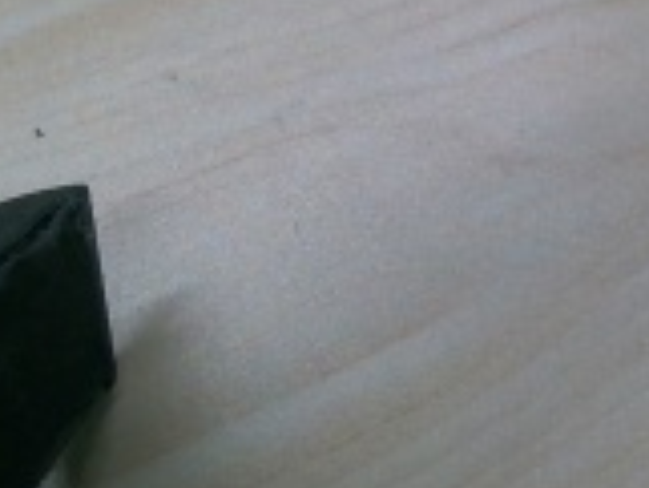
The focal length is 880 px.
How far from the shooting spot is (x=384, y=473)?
0.094 meters

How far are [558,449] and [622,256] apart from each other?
0.078 feet

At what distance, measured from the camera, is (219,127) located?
0.371ft

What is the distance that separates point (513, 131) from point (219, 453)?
5.1 centimetres

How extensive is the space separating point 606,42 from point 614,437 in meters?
0.051

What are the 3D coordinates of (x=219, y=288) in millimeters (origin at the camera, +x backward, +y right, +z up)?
(-105, -12, -5)

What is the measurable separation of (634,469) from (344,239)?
0.136 ft

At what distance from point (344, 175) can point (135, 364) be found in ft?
0.106

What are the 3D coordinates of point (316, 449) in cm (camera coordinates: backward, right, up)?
(-9.7, 0.0, -2.2)

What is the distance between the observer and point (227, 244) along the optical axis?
107 mm

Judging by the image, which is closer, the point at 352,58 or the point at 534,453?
the point at 534,453

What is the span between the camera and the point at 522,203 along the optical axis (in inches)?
4.07

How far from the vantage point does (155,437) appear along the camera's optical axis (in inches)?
3.92

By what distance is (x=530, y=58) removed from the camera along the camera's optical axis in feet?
0.363

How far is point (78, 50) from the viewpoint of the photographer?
0.395ft

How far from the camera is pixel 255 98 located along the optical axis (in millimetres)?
114

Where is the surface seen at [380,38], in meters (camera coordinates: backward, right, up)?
(-0.115, 0.008, 0.027)

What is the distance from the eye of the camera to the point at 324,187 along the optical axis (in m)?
0.108
